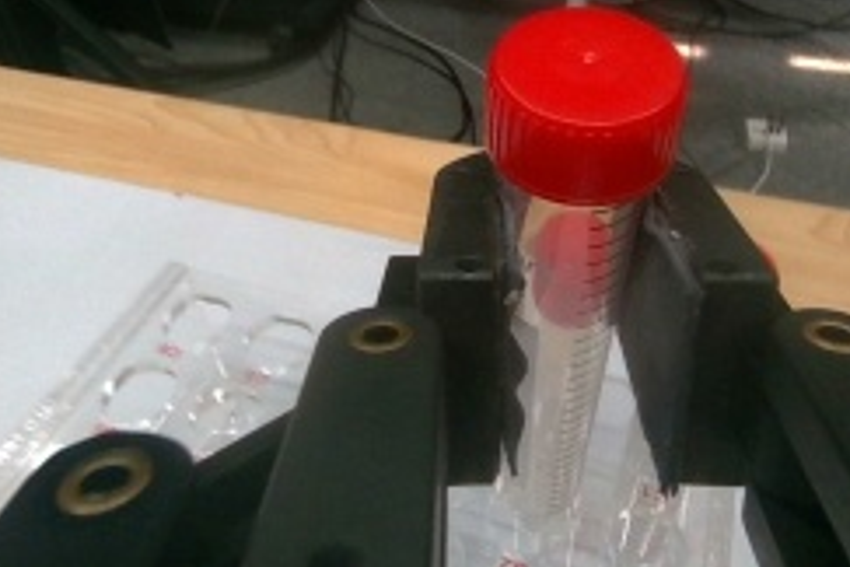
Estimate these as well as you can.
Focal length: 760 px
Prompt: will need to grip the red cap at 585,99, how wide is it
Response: I'd say 1.7 cm.

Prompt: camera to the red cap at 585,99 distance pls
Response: It's roughly 6.4 cm from the lens.

